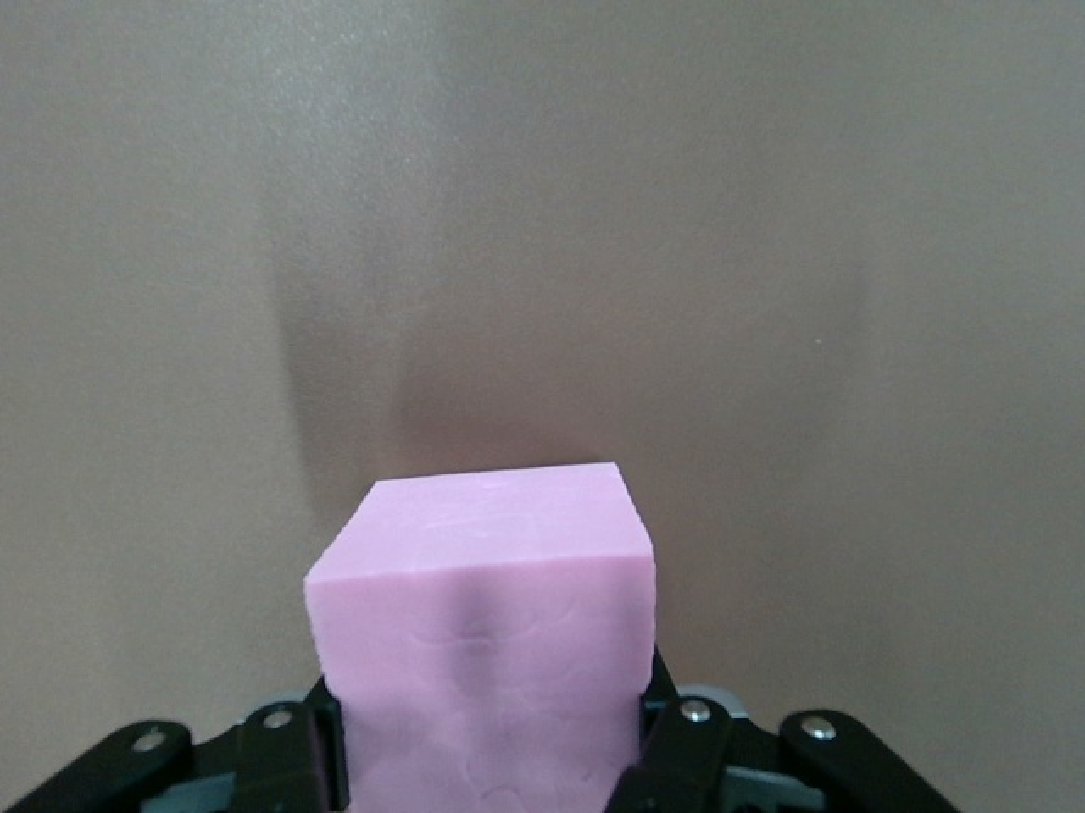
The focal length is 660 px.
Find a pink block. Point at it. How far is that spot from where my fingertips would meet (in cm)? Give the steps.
Where the fingertips would meet: at (503, 647), depth ≈ 16.4 cm
Pink block: at (480, 602), depth ≈ 11.2 cm
Forward = object depth - fingertip depth = 11.2 - 16.4 = -5.2 cm
Right of the fingertips ≈ -0.1 cm
Down from the fingertips ≈ -2.7 cm
Straight-line distance = √(forward² + right² + down²) = √((-5.2)² + (-0.1)² + (-2.7)²) = 5.9 cm
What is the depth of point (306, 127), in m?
0.152
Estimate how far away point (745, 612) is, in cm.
18.4
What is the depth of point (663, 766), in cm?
9.3
